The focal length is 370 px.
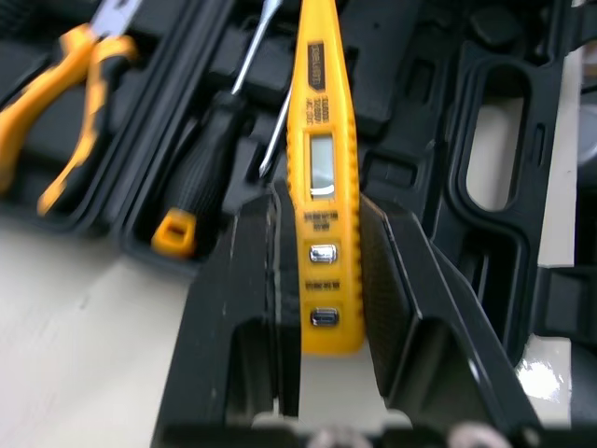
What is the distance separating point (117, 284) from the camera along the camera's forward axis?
0.17 meters

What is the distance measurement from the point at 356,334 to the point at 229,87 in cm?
13.8

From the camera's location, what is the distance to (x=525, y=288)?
0.15 metres

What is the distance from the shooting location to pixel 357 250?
3.29 inches

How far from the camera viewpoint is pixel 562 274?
6.27 inches

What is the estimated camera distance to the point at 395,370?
0.06m

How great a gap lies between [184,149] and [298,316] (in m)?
0.13

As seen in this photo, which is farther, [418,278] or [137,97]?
[137,97]

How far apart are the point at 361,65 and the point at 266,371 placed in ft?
0.51

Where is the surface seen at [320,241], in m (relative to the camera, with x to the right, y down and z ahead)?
(0.005, 0.004, 0.084)

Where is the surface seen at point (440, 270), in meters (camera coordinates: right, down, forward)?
(0.024, 0.008, 0.062)

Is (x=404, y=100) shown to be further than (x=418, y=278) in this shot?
Yes

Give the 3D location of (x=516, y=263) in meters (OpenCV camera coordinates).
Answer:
(0.093, 0.017, 0.155)

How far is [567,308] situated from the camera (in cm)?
15.9

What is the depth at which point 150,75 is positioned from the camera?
0.555ft

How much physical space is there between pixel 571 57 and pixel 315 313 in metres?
0.21

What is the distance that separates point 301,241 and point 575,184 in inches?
6.90

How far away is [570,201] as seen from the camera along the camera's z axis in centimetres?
18.4

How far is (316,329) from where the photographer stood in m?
0.08

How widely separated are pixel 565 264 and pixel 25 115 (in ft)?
0.86
